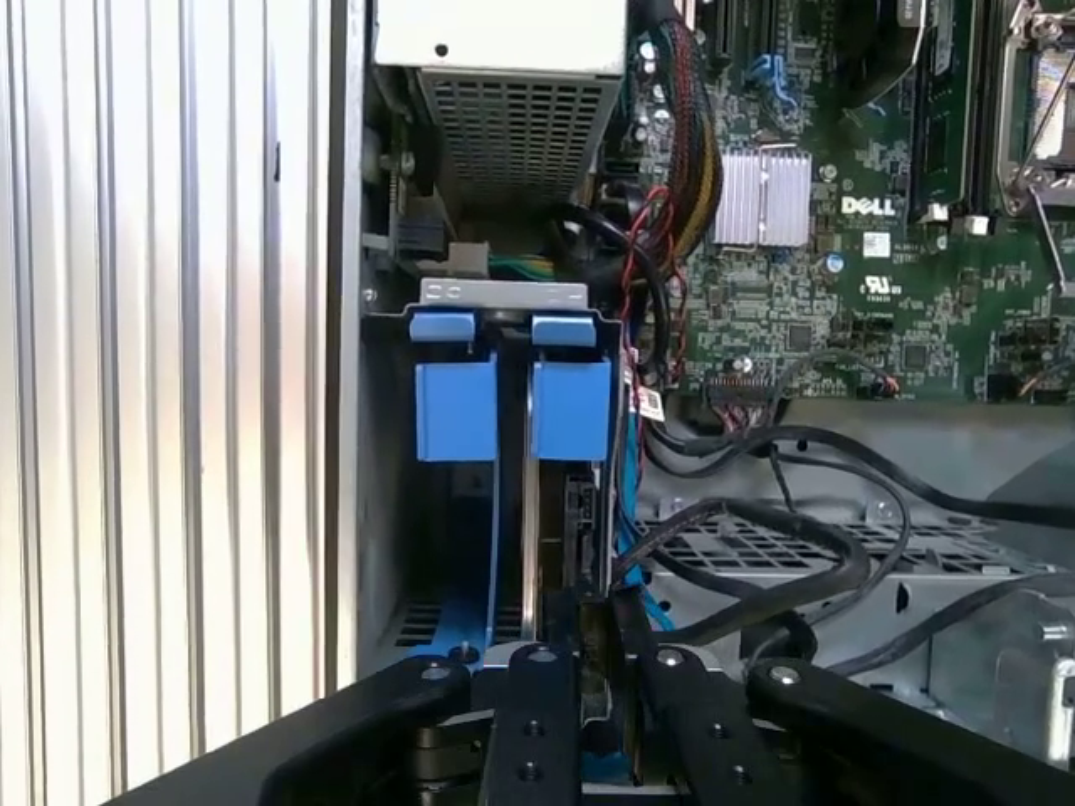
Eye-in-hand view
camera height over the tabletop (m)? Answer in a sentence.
It's 0.328 m up.
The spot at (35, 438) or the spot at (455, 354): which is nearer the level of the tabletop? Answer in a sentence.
It's the spot at (35, 438).
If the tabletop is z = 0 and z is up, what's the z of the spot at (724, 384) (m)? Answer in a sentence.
Its height is 0.017 m.
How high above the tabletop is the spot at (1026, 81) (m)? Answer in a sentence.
Its height is 0.016 m.
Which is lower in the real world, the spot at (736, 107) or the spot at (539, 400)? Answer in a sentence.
The spot at (736, 107) is lower.
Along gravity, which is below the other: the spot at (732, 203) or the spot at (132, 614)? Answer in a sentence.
The spot at (132, 614) is lower.
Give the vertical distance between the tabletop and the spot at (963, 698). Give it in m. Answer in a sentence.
It's 0.116 m up.
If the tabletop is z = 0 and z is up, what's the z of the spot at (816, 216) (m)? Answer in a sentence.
Its height is 0.017 m.
